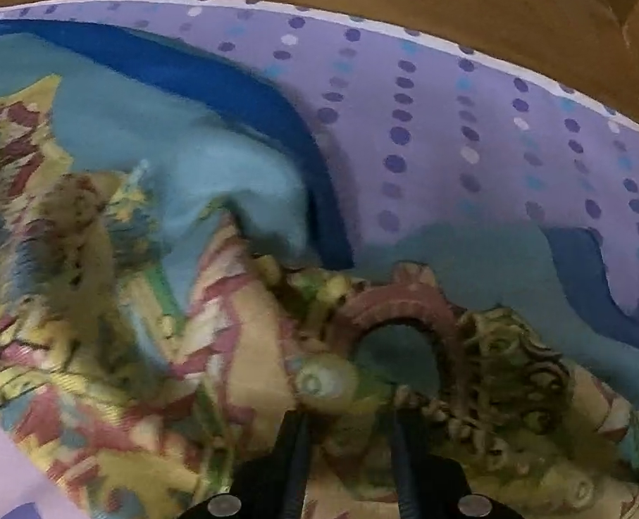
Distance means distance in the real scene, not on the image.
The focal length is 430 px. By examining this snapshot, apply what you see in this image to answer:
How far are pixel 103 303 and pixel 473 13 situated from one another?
321 millimetres

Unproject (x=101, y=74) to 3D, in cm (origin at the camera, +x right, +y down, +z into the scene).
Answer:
(-14.4, -12.6, 24.3)

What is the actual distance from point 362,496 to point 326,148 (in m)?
0.170

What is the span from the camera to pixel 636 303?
0.192 m

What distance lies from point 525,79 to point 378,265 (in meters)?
0.212

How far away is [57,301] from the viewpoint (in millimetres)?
132

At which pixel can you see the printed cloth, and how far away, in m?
(85, 232), 0.167 m

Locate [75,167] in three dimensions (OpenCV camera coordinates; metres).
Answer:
(-0.130, -0.052, 0.202)

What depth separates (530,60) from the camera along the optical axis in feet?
0.982

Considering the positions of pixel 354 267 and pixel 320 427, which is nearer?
pixel 320 427

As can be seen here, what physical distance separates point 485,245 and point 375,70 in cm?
14.1

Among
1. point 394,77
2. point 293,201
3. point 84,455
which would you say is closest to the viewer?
point 84,455

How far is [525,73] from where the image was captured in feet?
0.941

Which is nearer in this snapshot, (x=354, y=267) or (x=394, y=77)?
(x=354, y=267)

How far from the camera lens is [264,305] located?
13.0 centimetres

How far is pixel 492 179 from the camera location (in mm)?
227

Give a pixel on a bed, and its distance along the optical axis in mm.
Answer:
[494,119], 255 mm

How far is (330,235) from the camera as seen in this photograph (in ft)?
0.629

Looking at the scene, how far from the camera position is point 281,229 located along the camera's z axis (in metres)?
0.178
